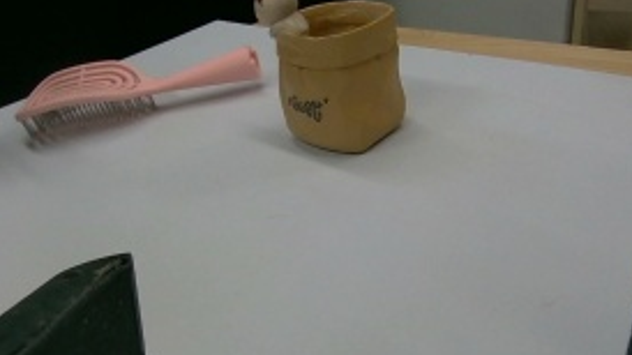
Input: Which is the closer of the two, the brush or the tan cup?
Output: The tan cup, by the look of it.
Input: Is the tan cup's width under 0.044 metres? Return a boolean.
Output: false
